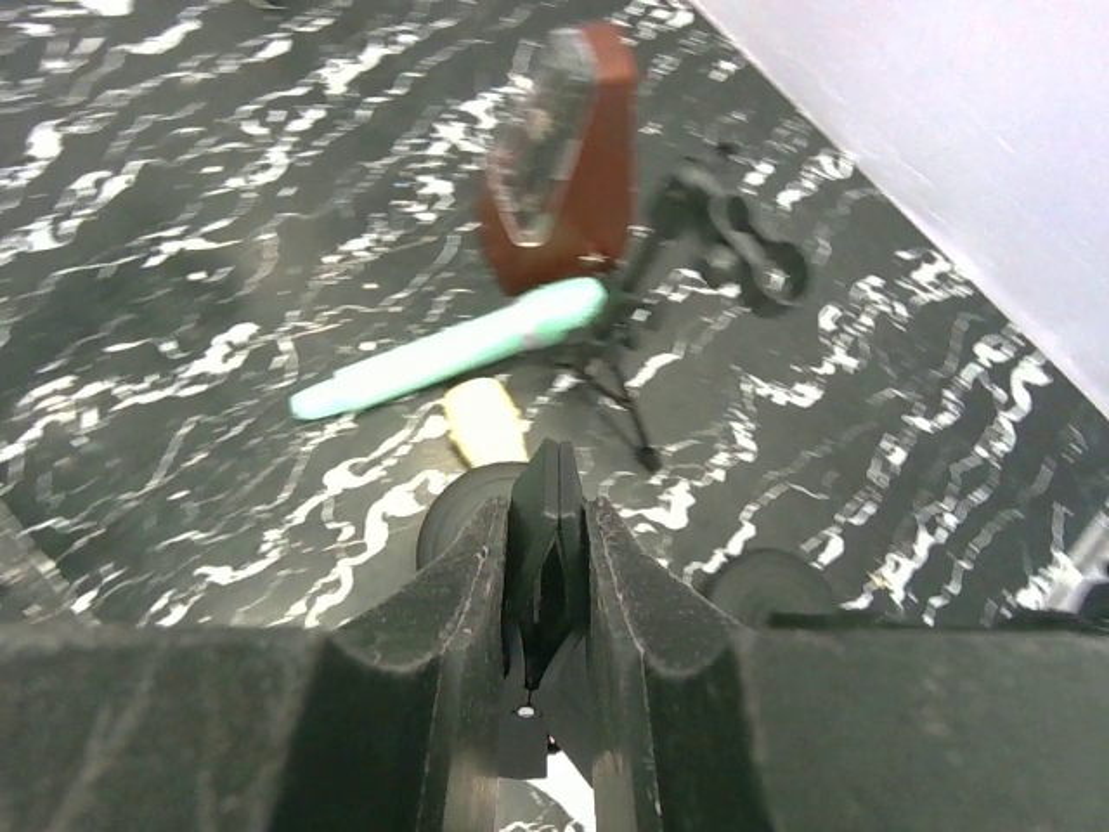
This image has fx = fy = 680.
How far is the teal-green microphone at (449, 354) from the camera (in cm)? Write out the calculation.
True size ≈ 3.4 cm
Edge pixels: (440, 331), (458, 375)
Size in pixels = √((458 - 440)² + (375 - 331)²) = 48 px
Depth = focal length · true size / size in pixels = 680 · 3.4 / 48 = 48.2 cm
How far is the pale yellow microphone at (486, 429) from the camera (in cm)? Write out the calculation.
True size ≈ 5.8 cm
Edge pixels: (474, 380), (494, 461)
Size in pixels = √((494 - 474)² + (461 - 380)²) = 83 px
Depth = focal length · true size / size in pixels = 680 · 5.8 / 83 = 47.5 cm
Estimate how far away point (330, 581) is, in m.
0.466
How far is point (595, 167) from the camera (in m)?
0.423
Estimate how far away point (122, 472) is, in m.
0.463
